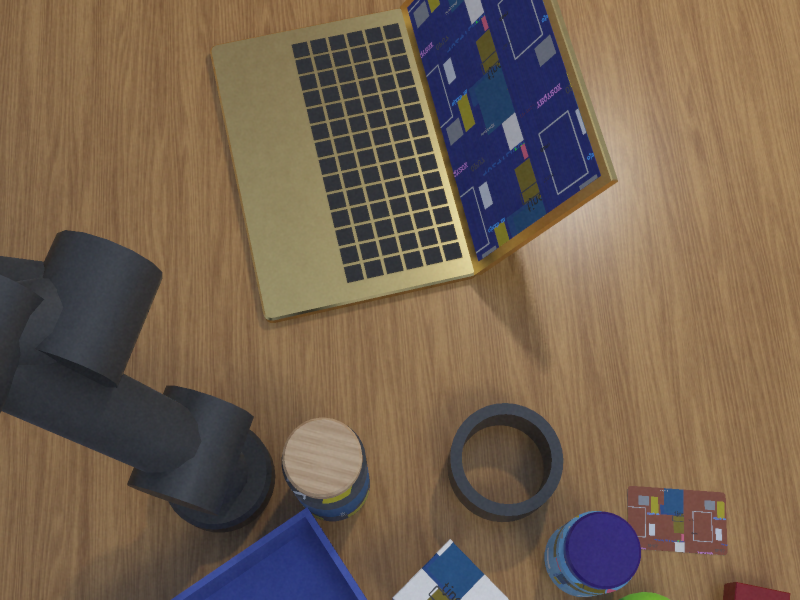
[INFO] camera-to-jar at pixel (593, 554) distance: 76.0 centimeters
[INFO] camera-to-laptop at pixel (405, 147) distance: 97.2 centimeters
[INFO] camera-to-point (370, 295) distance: 92.4 centimeters
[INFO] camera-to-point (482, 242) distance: 92.1 centimeters
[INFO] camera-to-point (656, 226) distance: 96.0 centimeters
